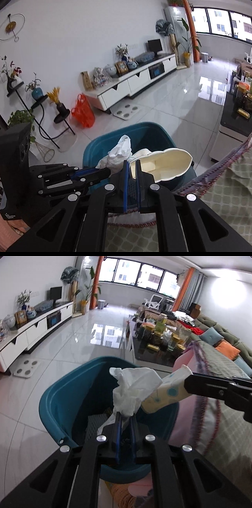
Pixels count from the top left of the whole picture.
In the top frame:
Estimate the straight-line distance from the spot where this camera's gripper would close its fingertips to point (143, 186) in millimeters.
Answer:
47

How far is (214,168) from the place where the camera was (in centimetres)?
10.9

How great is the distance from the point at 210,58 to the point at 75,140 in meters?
4.146

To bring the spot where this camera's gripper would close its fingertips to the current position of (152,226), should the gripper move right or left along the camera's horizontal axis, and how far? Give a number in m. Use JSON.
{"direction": "right", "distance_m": 0.019}

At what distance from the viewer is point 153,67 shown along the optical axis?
5.778 ft

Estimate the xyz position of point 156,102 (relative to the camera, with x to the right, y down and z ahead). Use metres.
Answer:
(0.401, -0.306, 1.517)

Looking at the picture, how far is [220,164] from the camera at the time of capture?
4.22 inches

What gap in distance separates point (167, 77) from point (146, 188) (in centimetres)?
237.5

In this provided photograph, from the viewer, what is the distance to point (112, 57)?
63.33 inches

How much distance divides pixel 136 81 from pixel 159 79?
0.637 m

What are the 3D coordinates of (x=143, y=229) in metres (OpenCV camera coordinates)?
(0.016, 0.103, 0.084)

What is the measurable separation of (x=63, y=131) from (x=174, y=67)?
2.414 meters

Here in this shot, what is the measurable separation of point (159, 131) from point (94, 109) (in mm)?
1516

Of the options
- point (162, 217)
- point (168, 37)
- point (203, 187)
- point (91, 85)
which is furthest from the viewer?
point (168, 37)

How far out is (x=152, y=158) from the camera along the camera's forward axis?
5.78 inches

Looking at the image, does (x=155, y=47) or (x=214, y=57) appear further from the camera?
(x=214, y=57)

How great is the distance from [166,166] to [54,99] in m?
1.384

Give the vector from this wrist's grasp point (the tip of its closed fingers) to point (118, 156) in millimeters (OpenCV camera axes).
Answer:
(-16, -5, 26)

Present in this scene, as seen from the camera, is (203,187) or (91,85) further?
(91,85)

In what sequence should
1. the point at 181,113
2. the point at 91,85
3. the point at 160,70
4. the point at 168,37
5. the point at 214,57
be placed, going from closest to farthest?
the point at 181,113, the point at 91,85, the point at 160,70, the point at 168,37, the point at 214,57

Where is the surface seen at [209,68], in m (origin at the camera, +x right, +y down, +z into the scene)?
(1.985, -1.448, 2.116)

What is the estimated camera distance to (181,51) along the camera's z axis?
2.262 metres

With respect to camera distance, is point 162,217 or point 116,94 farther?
point 116,94

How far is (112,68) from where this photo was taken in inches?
61.35

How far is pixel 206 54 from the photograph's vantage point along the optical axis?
2337 millimetres

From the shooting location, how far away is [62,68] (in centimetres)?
118.9

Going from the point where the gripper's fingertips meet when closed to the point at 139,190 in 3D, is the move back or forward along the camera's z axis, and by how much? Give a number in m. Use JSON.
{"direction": "back", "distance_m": 0.051}
